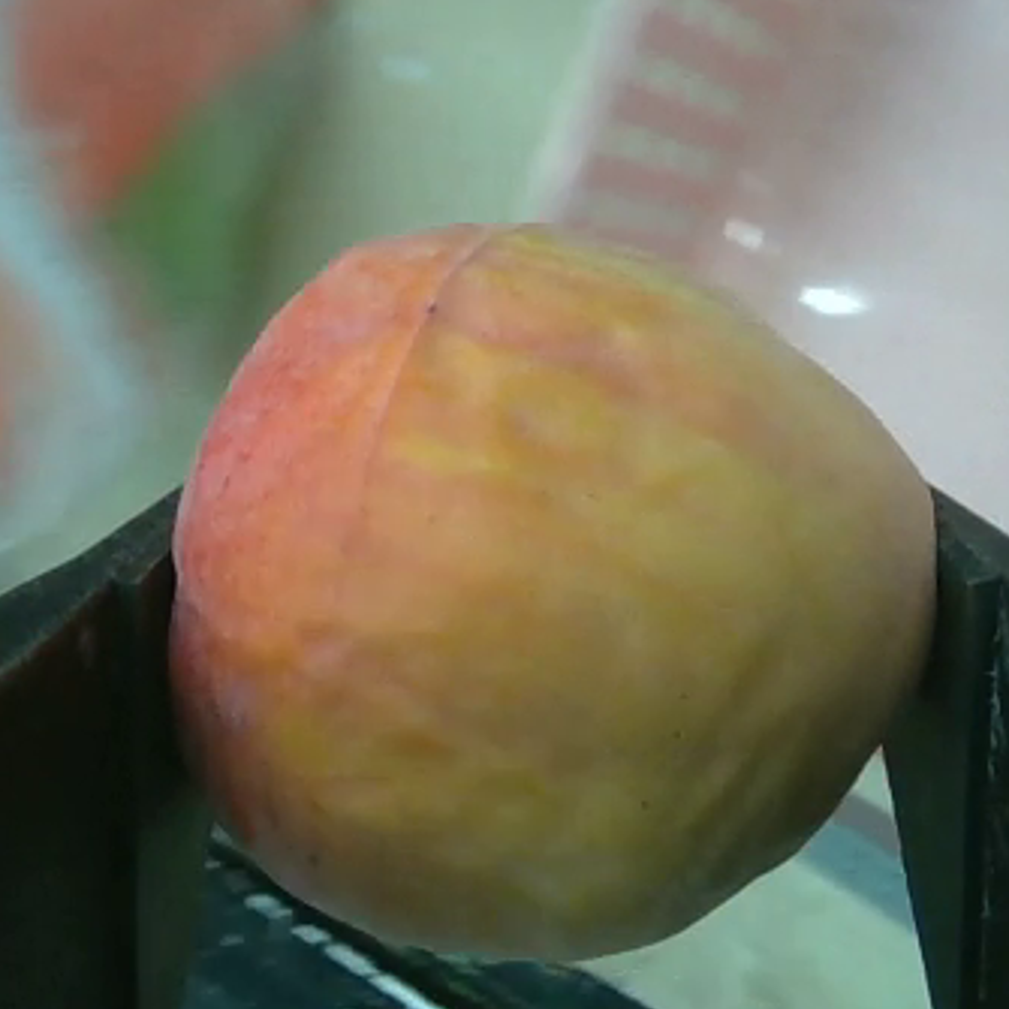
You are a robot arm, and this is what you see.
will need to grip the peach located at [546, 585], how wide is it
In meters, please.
Approximately 0.065 meters.

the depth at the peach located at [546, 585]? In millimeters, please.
Approximately 92 millimeters.

